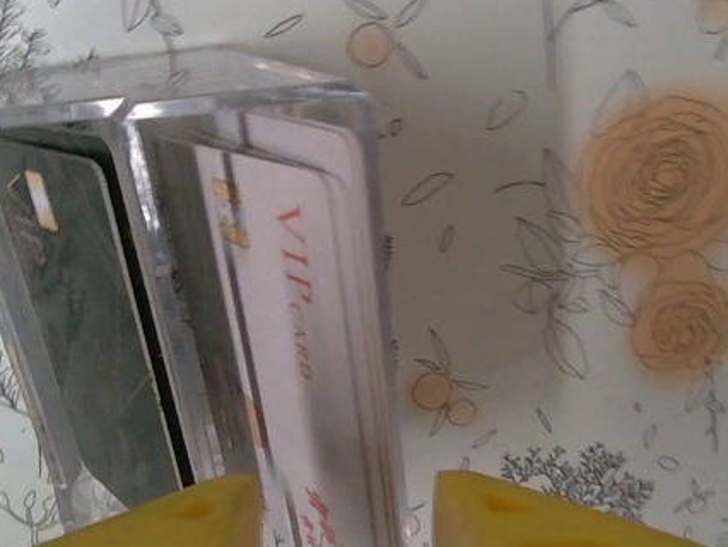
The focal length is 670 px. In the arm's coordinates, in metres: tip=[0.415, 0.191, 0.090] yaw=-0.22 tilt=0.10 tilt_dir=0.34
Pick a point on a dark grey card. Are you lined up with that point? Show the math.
Dark grey card: at (86, 335)
Where the gripper would land: (340, 451)
Offset right in the image ~ -0.044 m
Offset up in the image ~ 0.009 m
Image right, in the arm's axes = (cos(yaw), sin(yaw)) = (cos(-0.22), sin(-0.22)) = (0.976, -0.218)
Image up, in the arm's axes = (-sin(yaw), cos(yaw)) = (0.218, 0.976)
Move = offset right * image right + offset up * image up = -0.044 * (0.976, -0.218) + 0.009 * (0.218, 0.976) = (-0.041, 0.018) m
New position = tip + move = (0.415, 0.191) + (-0.041, 0.018) = (0.374, 0.209) m
Length of the move = sqrt((-0.041)**2 + 0.018**2) = 0.045 m
Lined up (within 0.02 m)? 0.045 >= 0.02, so no
